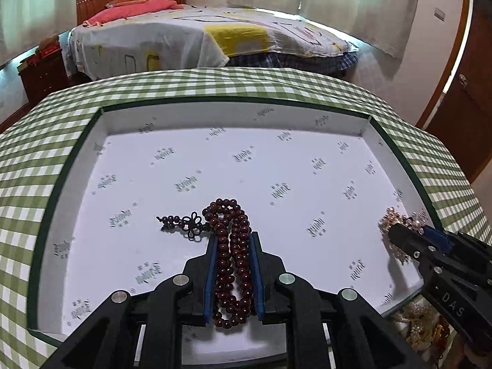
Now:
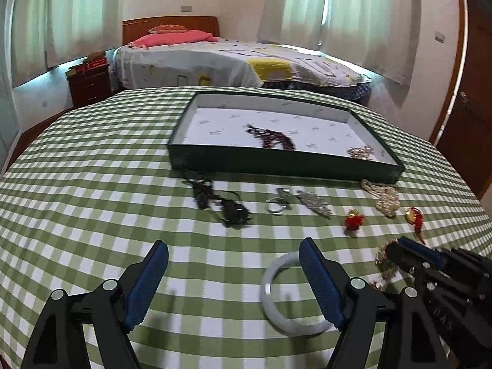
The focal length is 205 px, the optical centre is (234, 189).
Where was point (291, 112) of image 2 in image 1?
[274, 125]
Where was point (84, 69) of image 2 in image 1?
[36, 59]
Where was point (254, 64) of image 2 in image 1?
[215, 33]
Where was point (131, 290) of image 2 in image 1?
on the gripper
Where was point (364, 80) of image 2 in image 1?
[351, 48]
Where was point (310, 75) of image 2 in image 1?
[292, 43]
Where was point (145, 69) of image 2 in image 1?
[94, 50]
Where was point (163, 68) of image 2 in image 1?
[110, 48]
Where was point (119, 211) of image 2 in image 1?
out of view
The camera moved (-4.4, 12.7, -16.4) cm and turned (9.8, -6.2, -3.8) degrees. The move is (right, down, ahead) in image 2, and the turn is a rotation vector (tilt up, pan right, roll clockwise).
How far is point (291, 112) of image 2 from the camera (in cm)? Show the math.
Match in image 1: (274, 125)
Lens distortion: too large to triangulate
Depth by eye ≈ 38.7 cm
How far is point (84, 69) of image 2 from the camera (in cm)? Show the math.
Match in image 1: (36, 59)
Lens distortion: too large to triangulate
Depth by eye ≈ 133.1 cm
